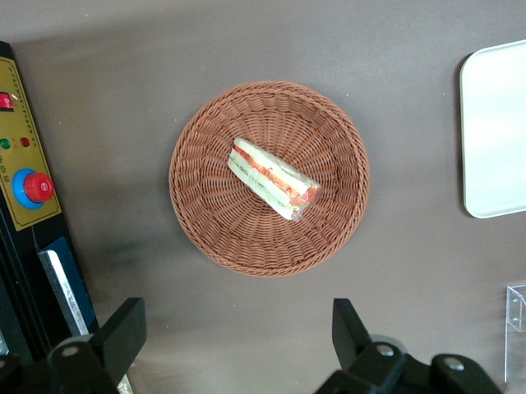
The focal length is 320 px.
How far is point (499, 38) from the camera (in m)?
0.463
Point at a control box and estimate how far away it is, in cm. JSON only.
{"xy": [29, 173], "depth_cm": 43.6}
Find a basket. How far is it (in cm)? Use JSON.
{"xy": [267, 242], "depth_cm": 53.8}
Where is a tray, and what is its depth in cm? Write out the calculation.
Location: (494, 131)
Opposite edges: (492, 47), (492, 217)
Size in pixels = 217 − 47 = 170 px
True size ≈ 26.6 cm
Depth = focal length × true size / size in pixels = 320 × 26.6 / 170 = 50.1 cm
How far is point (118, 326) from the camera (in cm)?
12.1
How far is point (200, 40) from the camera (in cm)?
46.0
